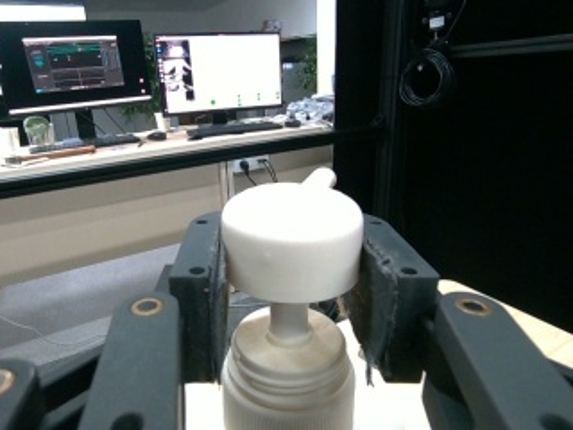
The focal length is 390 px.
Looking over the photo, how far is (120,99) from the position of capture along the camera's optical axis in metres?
1.694

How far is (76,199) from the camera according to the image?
1.360 metres

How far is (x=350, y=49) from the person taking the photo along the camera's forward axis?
1339 millimetres

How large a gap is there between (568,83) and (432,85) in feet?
1.150

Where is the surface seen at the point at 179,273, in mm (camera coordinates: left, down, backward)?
(21, 11, -75)

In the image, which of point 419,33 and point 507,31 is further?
point 419,33

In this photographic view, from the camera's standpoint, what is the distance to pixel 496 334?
6.7 cm

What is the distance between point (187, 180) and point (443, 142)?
974 millimetres

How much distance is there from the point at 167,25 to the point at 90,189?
4.785 meters

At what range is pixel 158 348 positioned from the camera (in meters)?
0.059

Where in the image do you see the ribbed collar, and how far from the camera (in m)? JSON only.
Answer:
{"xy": [287, 371], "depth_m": 0.089}

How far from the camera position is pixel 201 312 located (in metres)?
0.076

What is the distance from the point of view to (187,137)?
5.517 ft

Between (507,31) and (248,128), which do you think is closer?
(507,31)

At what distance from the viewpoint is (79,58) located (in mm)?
1558

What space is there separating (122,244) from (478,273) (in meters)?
1.320

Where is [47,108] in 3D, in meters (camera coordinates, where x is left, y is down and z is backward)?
(1.002, -0.447, -1.542)
